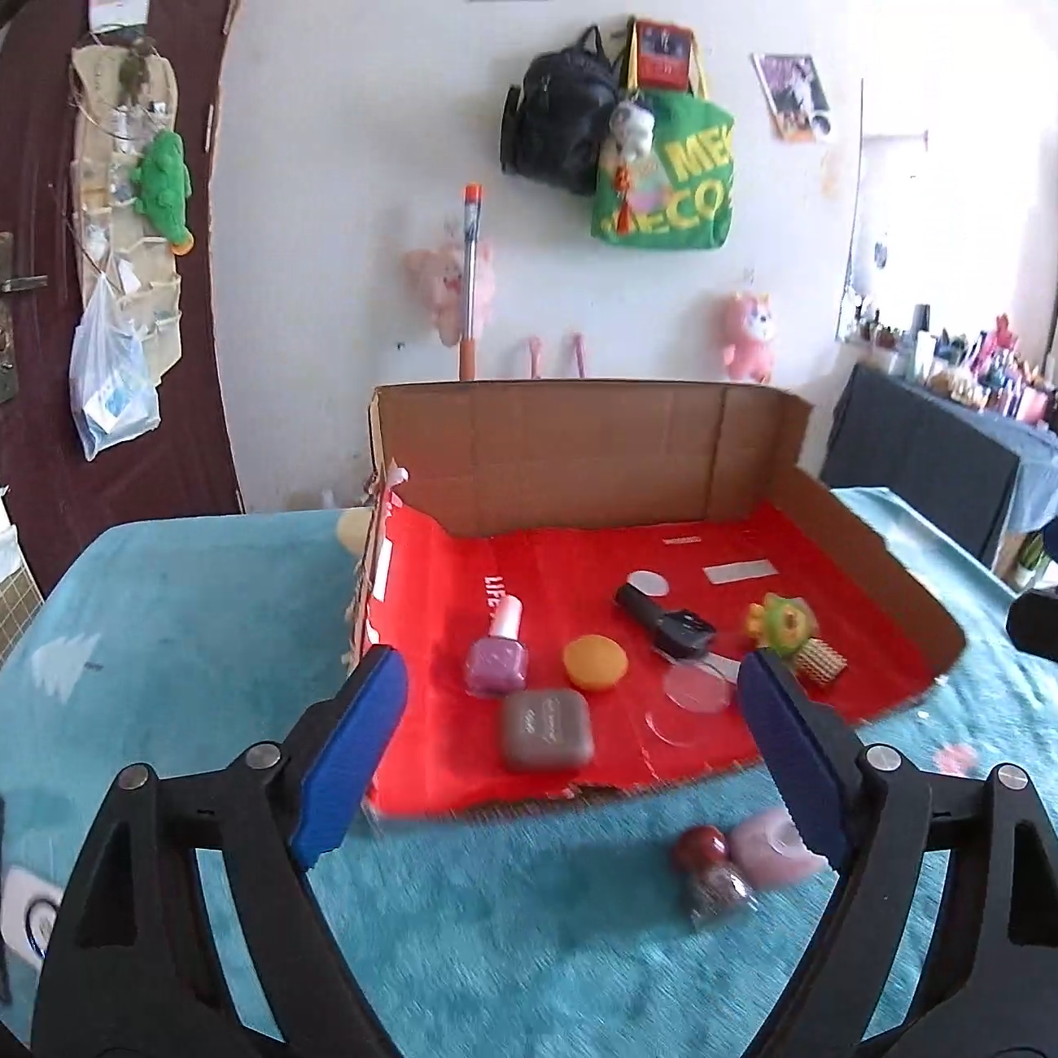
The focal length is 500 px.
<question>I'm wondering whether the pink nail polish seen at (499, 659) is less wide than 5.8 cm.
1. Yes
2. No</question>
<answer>1</answer>
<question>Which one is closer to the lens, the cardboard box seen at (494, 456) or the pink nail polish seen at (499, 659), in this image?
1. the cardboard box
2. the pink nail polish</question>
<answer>2</answer>
